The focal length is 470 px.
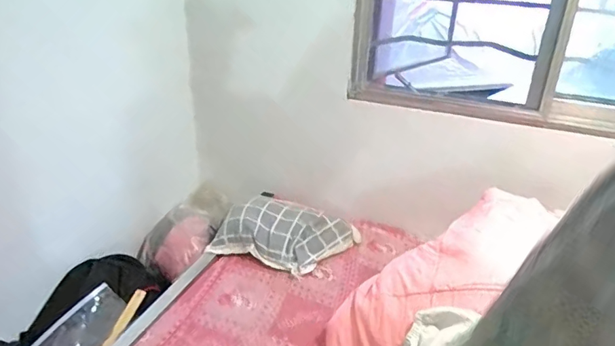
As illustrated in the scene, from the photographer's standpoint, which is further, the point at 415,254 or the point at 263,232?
the point at 263,232

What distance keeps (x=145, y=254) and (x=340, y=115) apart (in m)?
0.967

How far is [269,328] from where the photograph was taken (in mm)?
1306

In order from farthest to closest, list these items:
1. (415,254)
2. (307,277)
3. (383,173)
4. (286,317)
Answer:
(383,173) → (307,277) → (286,317) → (415,254)

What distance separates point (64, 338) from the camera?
4.459 ft

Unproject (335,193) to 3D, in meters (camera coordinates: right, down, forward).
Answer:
(0.126, 0.090, 2.109)

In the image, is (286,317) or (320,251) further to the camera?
(320,251)

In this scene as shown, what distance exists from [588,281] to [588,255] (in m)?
0.013

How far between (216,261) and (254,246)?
12.9 cm

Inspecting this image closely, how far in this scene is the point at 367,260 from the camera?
4.971 ft

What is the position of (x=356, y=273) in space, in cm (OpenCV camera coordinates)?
(15.1, 31.4, 146.6)

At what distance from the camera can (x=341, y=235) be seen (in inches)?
62.52

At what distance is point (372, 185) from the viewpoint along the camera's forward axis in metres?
2.026

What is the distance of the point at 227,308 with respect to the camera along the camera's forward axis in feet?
4.347

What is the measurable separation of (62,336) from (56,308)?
89 millimetres

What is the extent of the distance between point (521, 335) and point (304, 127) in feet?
6.168

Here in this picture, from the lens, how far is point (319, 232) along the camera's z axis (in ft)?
5.121

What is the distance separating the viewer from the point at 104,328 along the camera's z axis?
4.592 ft

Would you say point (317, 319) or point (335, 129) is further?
point (335, 129)

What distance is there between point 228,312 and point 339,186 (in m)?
0.916

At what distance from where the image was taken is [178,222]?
172.0cm

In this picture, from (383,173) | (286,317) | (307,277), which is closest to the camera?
(286,317)

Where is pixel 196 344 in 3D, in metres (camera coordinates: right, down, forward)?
(-0.290, 0.449, 1.230)
